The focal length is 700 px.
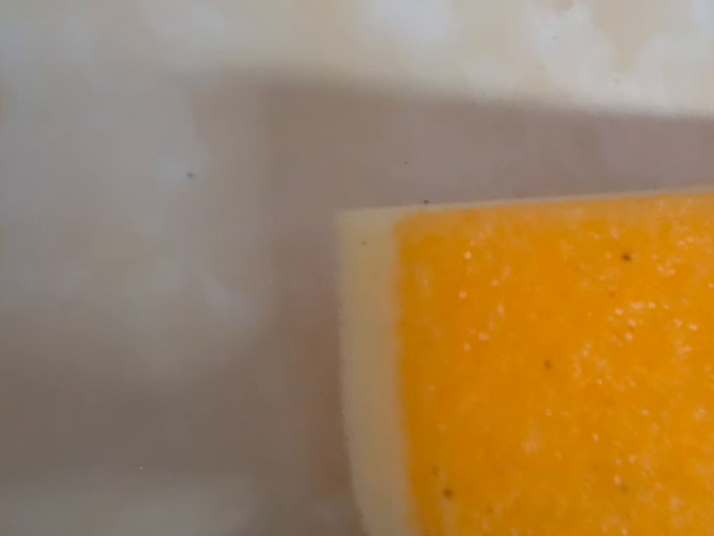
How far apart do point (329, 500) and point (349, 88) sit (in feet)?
0.201

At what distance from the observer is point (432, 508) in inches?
3.41

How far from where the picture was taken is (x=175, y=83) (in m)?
0.104

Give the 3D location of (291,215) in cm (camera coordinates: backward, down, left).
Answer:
(-11.1, -0.8, 0.9)

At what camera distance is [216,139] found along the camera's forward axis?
0.349 ft

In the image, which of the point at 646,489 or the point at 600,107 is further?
the point at 600,107

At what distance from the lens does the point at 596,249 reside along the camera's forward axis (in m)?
0.096

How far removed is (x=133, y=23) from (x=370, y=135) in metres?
0.037

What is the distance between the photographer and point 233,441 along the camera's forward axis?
0.109m

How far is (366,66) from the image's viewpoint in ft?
0.375

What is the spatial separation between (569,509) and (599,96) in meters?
0.076

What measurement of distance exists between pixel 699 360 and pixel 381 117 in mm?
63

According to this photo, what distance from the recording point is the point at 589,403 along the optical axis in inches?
3.78

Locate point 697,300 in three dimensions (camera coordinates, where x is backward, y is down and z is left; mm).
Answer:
(-106, 5, -55)

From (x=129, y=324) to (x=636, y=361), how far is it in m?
0.072

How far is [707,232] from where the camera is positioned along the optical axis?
0.107m

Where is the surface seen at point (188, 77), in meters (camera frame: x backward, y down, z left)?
(-0.104, -0.026, 0.023)

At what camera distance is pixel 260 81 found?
0.108 meters

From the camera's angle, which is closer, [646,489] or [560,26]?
[646,489]
